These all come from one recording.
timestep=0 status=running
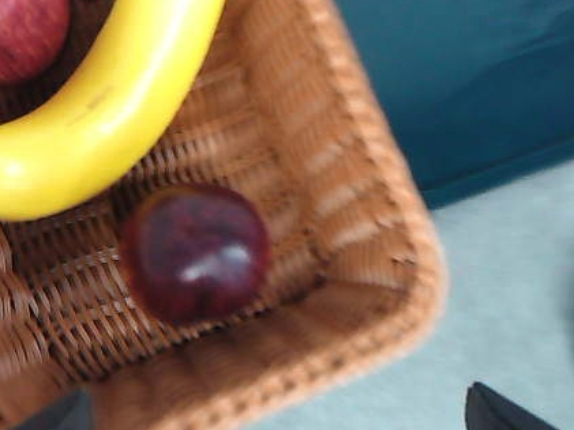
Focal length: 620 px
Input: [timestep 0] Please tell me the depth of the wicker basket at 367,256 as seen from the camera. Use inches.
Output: 10.6 inches
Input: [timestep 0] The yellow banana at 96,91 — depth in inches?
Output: 10.0 inches
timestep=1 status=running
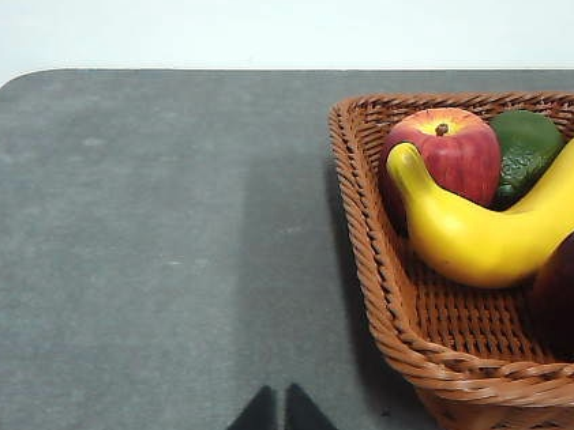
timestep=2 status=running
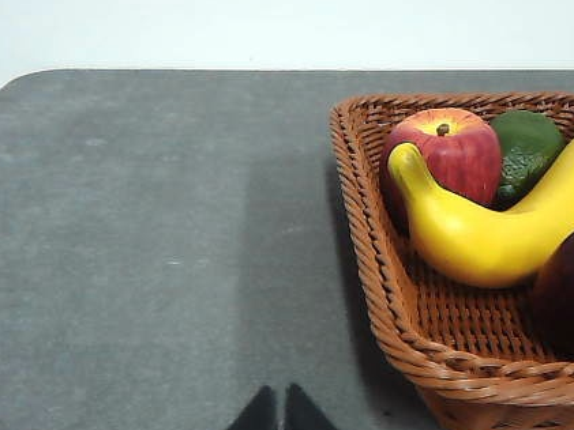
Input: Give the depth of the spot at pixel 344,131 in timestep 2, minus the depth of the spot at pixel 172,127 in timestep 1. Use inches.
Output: -6.4 inches
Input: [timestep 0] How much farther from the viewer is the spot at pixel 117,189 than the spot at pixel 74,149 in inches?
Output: 1.7 inches
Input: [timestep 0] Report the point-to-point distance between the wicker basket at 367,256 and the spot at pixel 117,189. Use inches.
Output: 4.6 inches
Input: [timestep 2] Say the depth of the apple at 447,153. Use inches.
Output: 13.4 inches
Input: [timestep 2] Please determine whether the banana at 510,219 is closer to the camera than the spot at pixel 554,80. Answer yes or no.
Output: Yes
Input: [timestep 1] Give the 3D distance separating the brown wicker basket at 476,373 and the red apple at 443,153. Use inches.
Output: 6.3 inches
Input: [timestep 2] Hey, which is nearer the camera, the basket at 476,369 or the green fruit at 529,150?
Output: The basket
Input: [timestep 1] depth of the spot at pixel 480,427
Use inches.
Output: 9.4 inches
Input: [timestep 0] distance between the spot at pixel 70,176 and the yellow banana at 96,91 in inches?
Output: 1.5 inches
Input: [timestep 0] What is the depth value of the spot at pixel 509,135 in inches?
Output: 13.3 inches
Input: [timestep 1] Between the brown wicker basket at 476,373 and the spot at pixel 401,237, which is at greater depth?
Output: The spot at pixel 401,237
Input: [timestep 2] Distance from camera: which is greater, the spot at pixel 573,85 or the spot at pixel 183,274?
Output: The spot at pixel 573,85
